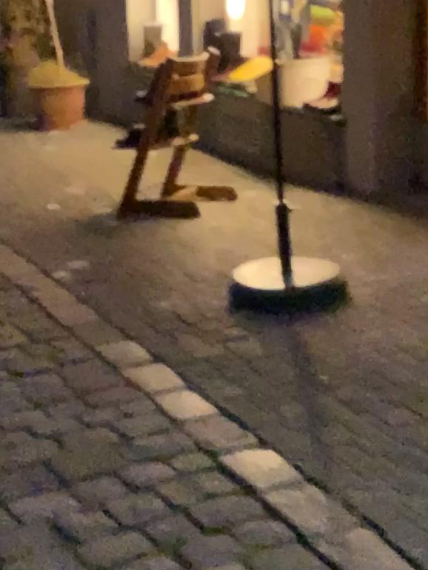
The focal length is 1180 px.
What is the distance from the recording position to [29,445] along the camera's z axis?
10.4 feet

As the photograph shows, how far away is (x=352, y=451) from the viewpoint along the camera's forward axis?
304 centimetres

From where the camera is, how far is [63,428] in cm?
326

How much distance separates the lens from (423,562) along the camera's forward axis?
2516mm

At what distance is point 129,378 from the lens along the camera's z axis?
3604 mm

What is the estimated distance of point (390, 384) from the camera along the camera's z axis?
3414 millimetres

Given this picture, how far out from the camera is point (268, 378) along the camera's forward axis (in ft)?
11.6
